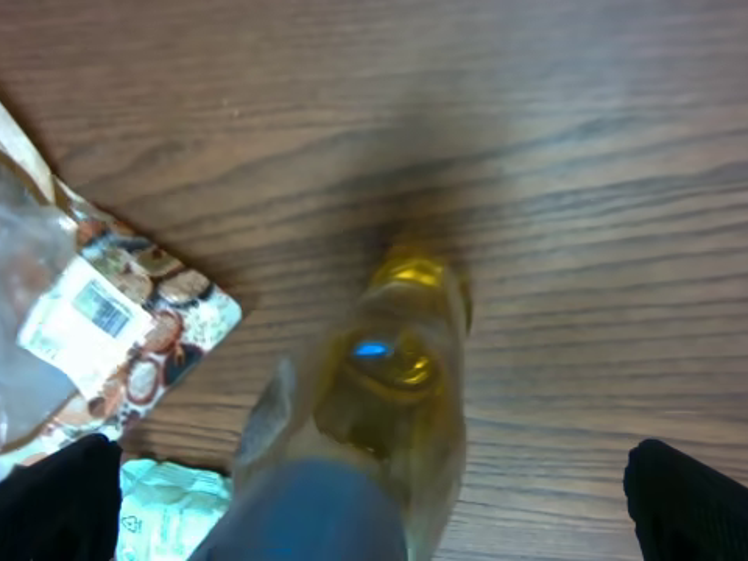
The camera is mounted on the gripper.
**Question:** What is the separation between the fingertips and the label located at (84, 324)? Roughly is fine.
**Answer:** My estimate: 165mm.

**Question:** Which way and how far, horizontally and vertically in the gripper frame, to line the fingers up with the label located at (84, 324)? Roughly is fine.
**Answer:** It's 123mm left and 31mm down in the gripper's frame.

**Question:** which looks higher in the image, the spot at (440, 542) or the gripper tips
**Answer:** In the image, the gripper tips appear higher than the spot at (440, 542).

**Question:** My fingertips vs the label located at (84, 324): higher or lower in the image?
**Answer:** In the image, the fingertips appear lower than the label located at (84, 324).

